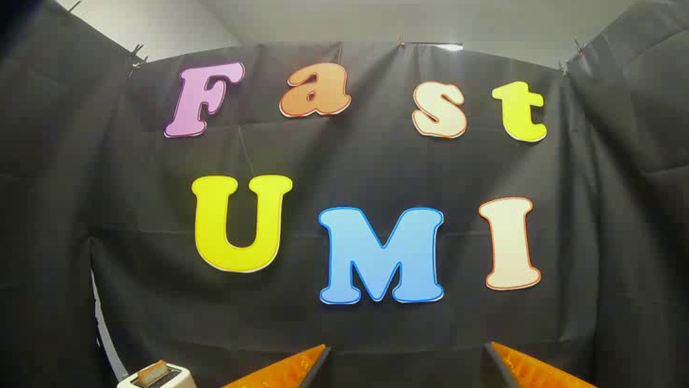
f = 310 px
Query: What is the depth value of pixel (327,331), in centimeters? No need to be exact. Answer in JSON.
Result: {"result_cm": 71}
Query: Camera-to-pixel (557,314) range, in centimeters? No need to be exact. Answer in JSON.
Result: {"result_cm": 64}
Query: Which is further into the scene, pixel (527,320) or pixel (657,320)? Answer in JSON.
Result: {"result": "pixel (527,320)"}
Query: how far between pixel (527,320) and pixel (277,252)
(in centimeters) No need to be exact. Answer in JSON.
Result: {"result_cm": 70}
